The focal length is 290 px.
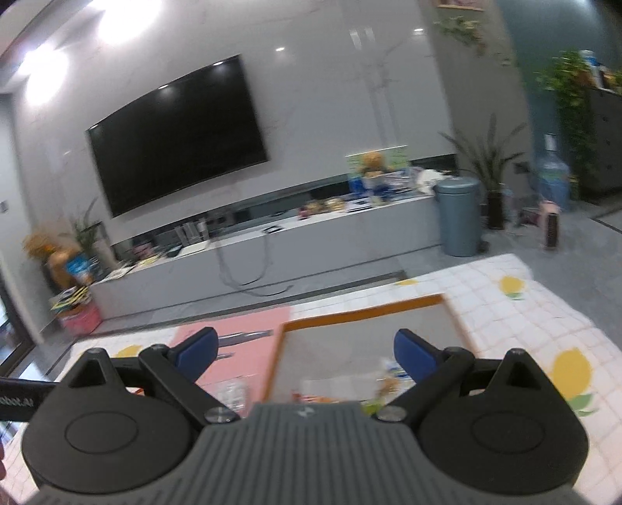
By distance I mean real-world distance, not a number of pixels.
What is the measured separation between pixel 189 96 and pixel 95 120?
829 mm

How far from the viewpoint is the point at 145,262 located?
1.790m

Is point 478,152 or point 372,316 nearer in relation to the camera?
point 372,316

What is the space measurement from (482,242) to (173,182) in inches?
73.01

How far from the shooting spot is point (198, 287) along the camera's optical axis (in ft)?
5.617

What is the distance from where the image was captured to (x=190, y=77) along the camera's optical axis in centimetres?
138.3

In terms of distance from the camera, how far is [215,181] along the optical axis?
1720 mm

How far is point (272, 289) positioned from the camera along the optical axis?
1.666 m

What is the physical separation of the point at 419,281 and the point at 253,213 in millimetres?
1424

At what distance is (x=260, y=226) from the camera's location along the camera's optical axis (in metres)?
1.778

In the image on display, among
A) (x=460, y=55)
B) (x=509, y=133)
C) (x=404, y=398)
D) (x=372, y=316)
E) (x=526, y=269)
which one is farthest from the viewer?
(x=509, y=133)

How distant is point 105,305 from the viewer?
70.27 inches

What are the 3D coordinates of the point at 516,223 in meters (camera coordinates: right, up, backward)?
(1.382, 0.251, -1.553)

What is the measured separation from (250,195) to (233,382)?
1503mm

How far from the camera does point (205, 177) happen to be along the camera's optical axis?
5.338ft

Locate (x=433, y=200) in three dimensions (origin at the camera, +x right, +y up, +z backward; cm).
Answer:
(69.7, 34.1, -149.1)

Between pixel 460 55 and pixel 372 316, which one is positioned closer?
pixel 372 316

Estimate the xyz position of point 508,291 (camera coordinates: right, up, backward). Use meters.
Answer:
(0.373, -0.055, -0.446)

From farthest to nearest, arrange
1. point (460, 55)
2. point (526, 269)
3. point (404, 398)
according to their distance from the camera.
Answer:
point (460, 55), point (526, 269), point (404, 398)

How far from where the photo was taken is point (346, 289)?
1.466 meters

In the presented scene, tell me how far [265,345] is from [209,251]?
123.5 cm

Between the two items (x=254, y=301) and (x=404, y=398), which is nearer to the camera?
(x=404, y=398)

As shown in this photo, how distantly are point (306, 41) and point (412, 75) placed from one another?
685mm
